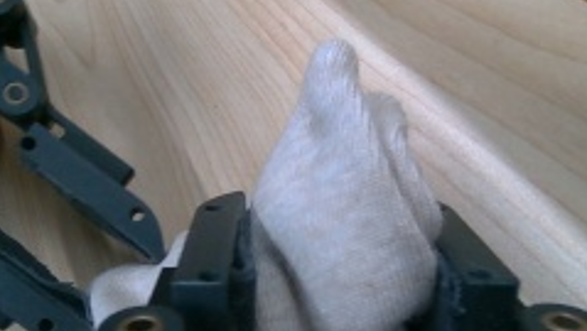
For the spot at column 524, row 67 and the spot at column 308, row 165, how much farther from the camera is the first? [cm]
Estimated 5 centimeters.
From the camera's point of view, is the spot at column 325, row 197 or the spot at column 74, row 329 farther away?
The spot at column 74, row 329 is further away.
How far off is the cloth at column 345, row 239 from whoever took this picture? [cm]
Around 8 centimeters.
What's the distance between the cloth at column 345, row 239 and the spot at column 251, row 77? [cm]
About 9 centimeters.
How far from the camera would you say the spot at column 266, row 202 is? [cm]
Somewhere near 9 centimeters.
